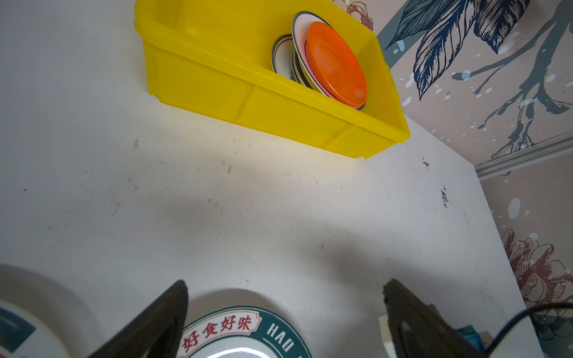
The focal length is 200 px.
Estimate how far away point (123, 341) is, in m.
0.062
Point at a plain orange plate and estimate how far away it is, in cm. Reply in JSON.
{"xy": [335, 66], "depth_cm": 35.4}
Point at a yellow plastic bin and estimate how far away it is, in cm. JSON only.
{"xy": [213, 66], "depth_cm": 18.4}
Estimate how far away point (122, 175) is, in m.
0.194
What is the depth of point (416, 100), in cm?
57.6
